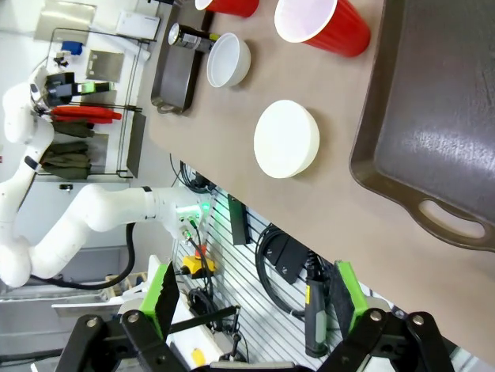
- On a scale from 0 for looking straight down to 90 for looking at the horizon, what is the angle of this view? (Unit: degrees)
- approximately 51°
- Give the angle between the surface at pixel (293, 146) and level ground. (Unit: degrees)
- approximately 2°
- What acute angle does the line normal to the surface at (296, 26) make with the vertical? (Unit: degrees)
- approximately 63°
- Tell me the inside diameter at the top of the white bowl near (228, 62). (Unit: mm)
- approximately 109 mm
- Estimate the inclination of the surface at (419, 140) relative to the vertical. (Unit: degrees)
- approximately 89°
